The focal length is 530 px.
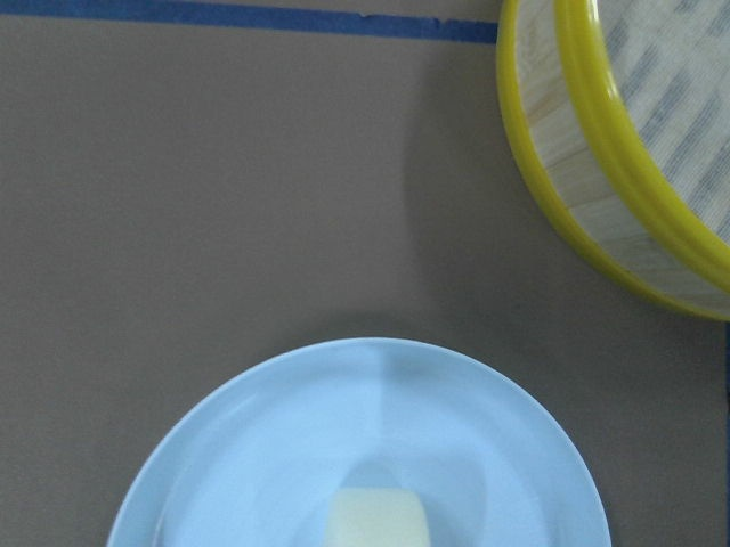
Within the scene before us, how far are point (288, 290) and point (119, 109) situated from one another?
9.8 cm

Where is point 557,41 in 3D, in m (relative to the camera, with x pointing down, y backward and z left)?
(-0.076, -0.171, -0.062)

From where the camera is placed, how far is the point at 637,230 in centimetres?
18.0

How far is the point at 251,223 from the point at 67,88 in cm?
8.9

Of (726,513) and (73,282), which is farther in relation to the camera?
(726,513)

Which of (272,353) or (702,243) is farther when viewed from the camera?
(272,353)

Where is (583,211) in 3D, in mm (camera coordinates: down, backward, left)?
(-24, -196, -80)

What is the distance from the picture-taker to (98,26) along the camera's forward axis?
21.0cm

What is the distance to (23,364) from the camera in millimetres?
202

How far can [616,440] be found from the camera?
226 millimetres

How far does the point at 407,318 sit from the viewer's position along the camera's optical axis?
218 mm

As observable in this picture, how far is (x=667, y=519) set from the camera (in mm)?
227

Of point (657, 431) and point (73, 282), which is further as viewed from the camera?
point (657, 431)

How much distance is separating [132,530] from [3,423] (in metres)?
0.067

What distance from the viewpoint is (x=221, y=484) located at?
0.201 meters

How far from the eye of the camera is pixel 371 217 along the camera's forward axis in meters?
0.219

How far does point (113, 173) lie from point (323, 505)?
15.4 cm

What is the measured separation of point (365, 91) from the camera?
0.221m

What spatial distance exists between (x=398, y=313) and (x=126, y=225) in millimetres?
114

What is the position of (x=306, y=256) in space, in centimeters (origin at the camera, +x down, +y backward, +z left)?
(-0.8, -21.5, 2.4)

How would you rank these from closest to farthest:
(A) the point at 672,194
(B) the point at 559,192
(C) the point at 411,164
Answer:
1. (A) the point at 672,194
2. (B) the point at 559,192
3. (C) the point at 411,164

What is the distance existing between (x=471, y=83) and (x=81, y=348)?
191 millimetres

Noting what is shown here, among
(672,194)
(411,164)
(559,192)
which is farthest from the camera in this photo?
(411,164)
